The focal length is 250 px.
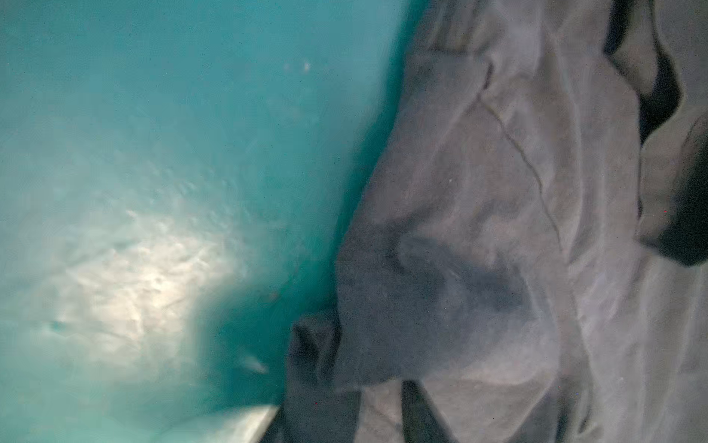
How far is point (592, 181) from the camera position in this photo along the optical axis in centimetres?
12.5

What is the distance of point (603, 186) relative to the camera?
0.129m

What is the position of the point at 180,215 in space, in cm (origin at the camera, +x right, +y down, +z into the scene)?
(-5.0, -0.1, 7.2)

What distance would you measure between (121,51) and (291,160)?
47mm

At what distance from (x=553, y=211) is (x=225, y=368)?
0.489 ft

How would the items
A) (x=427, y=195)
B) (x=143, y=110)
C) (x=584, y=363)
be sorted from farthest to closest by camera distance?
(x=584, y=363), (x=427, y=195), (x=143, y=110)

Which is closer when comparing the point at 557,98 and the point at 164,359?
the point at 164,359

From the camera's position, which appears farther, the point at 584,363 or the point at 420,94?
the point at 584,363

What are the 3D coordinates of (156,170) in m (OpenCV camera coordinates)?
(-0.054, -0.013, 0.068)

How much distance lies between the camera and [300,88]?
7.7cm

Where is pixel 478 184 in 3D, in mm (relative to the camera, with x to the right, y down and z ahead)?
(49, -13, 99)

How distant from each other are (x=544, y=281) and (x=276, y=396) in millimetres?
130

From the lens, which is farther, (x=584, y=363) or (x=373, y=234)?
(x=584, y=363)

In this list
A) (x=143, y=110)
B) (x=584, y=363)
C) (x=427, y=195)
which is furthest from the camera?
(x=584, y=363)

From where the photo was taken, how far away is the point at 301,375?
8.1 centimetres

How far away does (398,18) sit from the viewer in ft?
0.274

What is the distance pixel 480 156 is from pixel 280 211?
7.6cm

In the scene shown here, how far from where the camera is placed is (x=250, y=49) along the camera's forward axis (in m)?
0.071

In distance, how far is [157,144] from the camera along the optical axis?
0.222ft

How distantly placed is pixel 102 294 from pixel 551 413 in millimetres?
219

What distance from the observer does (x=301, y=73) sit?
7.7cm

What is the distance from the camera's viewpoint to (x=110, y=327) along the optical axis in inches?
2.78

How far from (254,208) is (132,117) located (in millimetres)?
36
